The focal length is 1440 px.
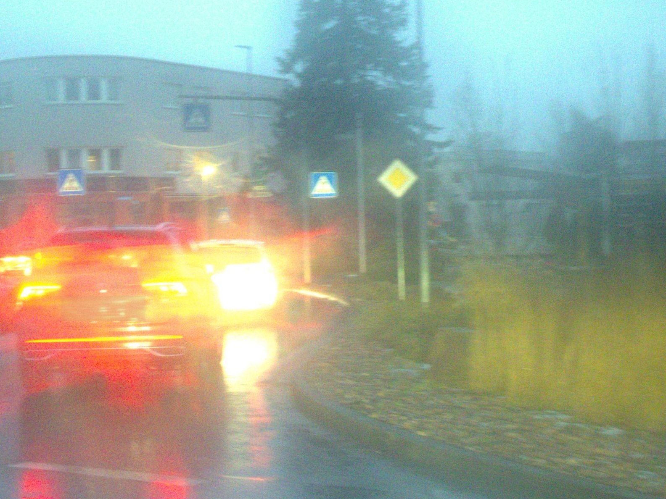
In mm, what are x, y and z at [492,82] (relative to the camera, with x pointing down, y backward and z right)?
(-3302, -28765, 3182)

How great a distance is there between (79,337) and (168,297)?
2.95ft

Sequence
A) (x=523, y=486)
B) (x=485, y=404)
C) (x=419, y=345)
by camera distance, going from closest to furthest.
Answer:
(x=523, y=486), (x=485, y=404), (x=419, y=345)

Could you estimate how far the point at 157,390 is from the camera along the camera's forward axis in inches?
517

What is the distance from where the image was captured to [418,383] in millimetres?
12465

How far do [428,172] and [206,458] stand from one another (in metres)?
16.6

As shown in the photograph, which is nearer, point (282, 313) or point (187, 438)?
point (187, 438)

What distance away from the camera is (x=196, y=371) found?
13.2 m

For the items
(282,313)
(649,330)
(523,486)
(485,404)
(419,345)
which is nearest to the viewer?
(523,486)

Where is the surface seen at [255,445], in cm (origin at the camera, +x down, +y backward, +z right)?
(328, -2416, -130)

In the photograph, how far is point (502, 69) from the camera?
1131 inches

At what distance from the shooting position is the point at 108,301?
13189 millimetres

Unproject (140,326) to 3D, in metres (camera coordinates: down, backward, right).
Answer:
(0.70, -13.17, -1.76)

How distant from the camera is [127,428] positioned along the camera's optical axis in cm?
1313

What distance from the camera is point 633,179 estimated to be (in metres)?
25.3

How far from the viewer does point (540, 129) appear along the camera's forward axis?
28.3 metres

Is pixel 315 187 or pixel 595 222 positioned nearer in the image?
pixel 595 222

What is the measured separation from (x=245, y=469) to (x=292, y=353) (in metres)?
2.10

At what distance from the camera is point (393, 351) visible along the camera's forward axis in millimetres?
17090

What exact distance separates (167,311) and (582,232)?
44.0 feet

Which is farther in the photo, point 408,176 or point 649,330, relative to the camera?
point 408,176

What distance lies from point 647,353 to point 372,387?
3.11 meters

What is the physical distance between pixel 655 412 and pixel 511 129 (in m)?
18.5
